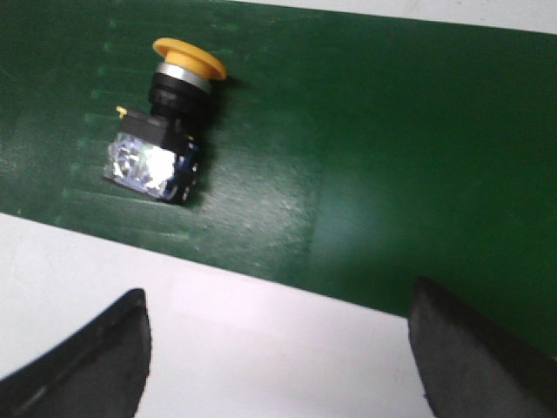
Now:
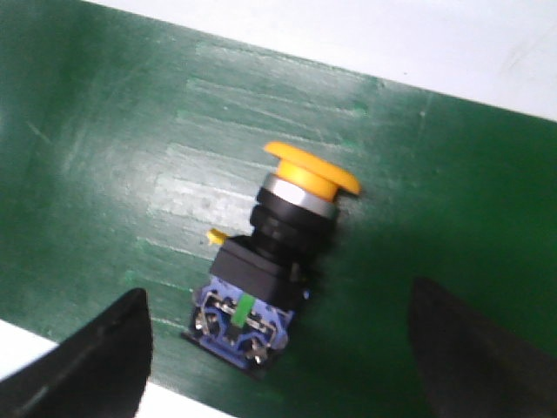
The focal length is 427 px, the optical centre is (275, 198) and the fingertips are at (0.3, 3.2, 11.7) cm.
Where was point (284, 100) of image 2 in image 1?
[177, 25]
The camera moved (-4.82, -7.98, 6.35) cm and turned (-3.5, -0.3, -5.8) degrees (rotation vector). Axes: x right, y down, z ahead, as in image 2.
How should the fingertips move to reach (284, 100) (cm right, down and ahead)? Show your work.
Match in image 1: (177, 25)
Lens distortion: small
Without the rotation = (177, 25) rotated by (3.5, 0.3, 5.8) degrees = (196, -15)
Shift in y = -15 - 100 = -115 px
Pixels from centre = -15 - 198 = -213 px
Depth = (focal length · move down - pixels from centre · move ahead) / shift = (427 · (-7.98) - (-213) · 6.35) / (-115) = (-3407.46 - (-1352.55)) / (-115) = -2054.91 / (-115) = 17.9 cm
Right of the camera = (x - centre x) · depth / focal length = (284 - 275) · 17.9 / 427 = 0.4 cm
Down from the camera = (y - centre y) · depth / focal length = (100 - 198) · 17.9 / 427 = -4.1 cm
Offset = (right, down, depth) - fingertips = (0.4, -4.1, 17.9) - (0.3, 3.2, 11.7) = (0.1, -7.3, 6.2) cm
Is that point where the fingertips would close? no
